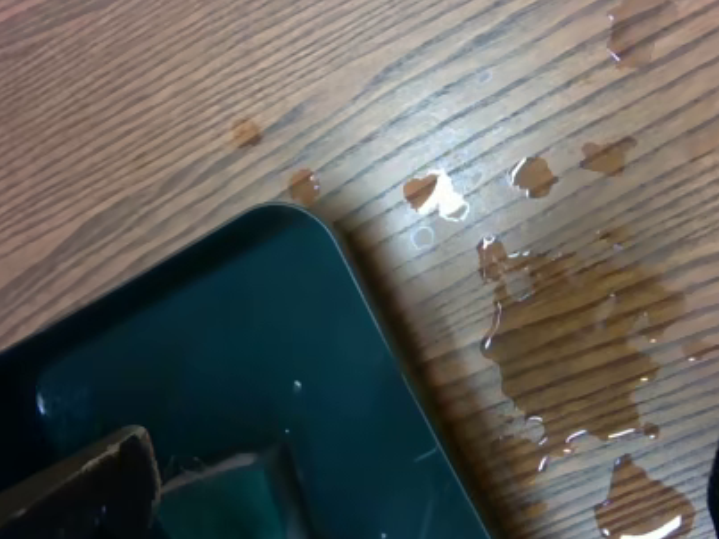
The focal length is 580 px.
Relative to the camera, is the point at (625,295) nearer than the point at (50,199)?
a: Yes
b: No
a
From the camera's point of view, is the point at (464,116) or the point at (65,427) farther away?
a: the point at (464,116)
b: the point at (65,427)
b
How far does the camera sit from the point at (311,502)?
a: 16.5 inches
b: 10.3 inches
b
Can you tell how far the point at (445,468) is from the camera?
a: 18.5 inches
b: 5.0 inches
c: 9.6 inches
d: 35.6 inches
c
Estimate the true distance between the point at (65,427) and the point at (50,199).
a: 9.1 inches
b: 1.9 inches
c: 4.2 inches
c
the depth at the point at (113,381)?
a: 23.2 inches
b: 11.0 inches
b
